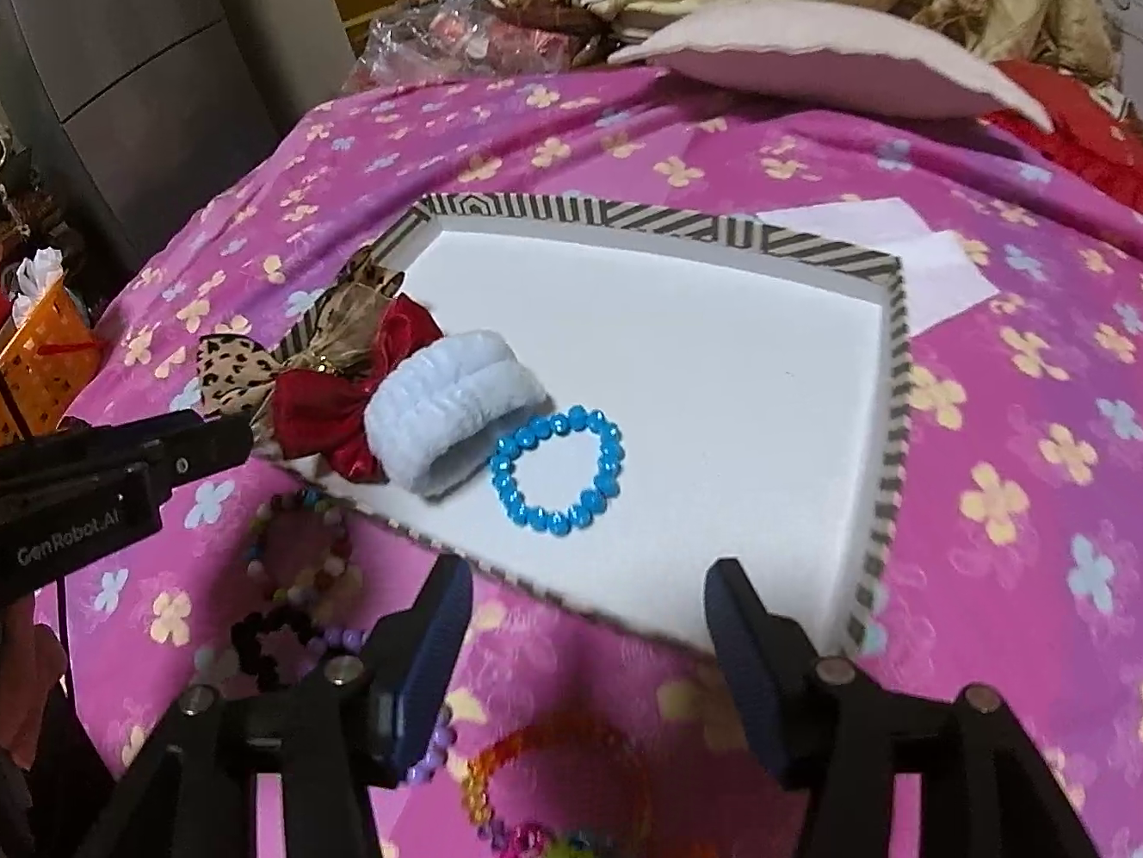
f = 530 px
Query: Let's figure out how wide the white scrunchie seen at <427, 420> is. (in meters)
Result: 0.079 m.
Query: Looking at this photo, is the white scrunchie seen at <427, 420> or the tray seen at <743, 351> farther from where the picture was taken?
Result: The tray.
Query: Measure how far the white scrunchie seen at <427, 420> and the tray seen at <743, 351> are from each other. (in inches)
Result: 6.4 in.
